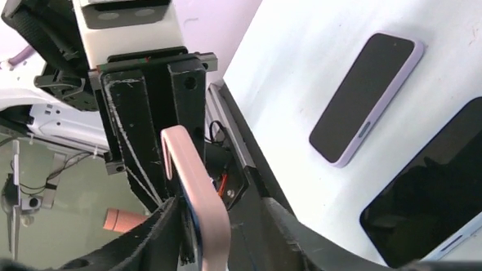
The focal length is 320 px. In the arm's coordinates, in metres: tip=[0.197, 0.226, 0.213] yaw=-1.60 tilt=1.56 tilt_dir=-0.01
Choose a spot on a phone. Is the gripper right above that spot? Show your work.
Phone: pixel (388, 57)
Where the gripper would land: (221, 201)
Gap right in the picture ≈ 0.034 m
Gap up in the picture ≈ 0.213 m
Picture right, in the arm's axes = (cos(yaw), sin(yaw)) = (cos(-1.60), sin(-1.60)) = (-0.029, -1.000)
Picture up, in the arm's axes = (-sin(yaw), cos(yaw)) = (1.000, -0.029)
Move = gap right × picture right + gap up × picture up = 0.034 × (-0.029, -1.000) + 0.213 × (1.000, -0.029) = (0.212, -0.040) m
Target = tip + move = (0.197, 0.226) + (0.212, -0.040) = (0.409, 0.186) m
Distance to move = √(0.212² + (-0.040)²) = 0.216 m
Lined up (within 0.02 m)? 0.216 ≥ 0.02, so no
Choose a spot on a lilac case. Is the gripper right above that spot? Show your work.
Lilac case: pixel (415, 56)
Where the gripper would land: (221, 201)
Gap right in the picture ≈ 0.053 m
Gap up in the picture ≈ 0.194 m
Picture right, in the arm's axes = (cos(yaw), sin(yaw)) = (cos(-1.60), sin(-1.60)) = (-0.029, -1.000)
Picture up, in the arm's axes = (-sin(yaw), cos(yaw)) = (1.000, -0.029)
Move = gap right × picture right + gap up × picture up = 0.053 × (-0.029, -1.000) + 0.194 × (1.000, -0.029) = (0.192, -0.059) m
Target = tip + move = (0.197, 0.226) + (0.192, -0.059) = (0.389, 0.167) m
Distance to move = √(0.192² + (-0.059)²) = 0.201 m
Lined up (within 0.02 m)? 0.201 ≥ 0.02, so no
